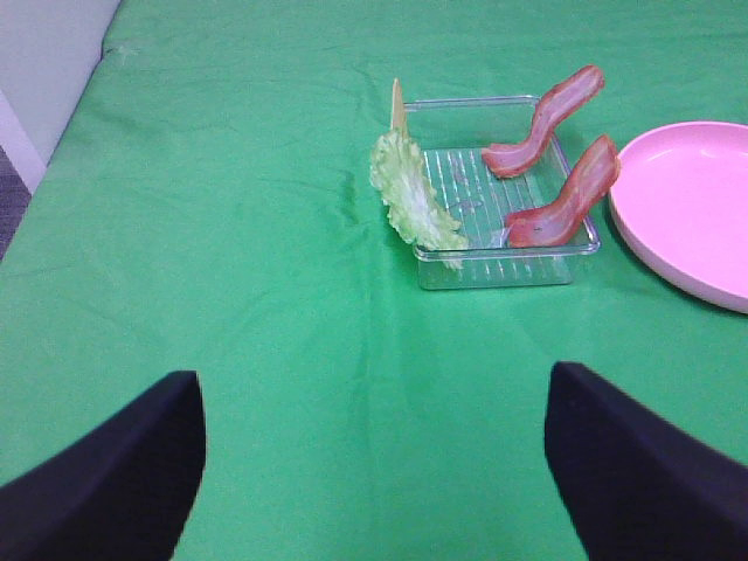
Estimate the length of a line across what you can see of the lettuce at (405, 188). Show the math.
Real size ≈ 9.5 cm
Edge pixels: (378, 138), (438, 249)
Size in pixels = √((438 − 378)² + (249 − 138)²) = 126 px
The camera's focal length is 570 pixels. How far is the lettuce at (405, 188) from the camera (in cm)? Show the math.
Distance = focal length × real size ÷ size in pixels = 570 × 9.5 ÷ 126 = 43.0 cm
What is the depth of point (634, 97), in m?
0.618
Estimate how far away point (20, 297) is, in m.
0.452
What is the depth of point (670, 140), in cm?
53.2
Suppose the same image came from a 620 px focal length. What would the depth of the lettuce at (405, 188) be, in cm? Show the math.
Distance = focal length × real size ÷ size in pixels = 620 × 9.5 ÷ 126 = 46.7 cm
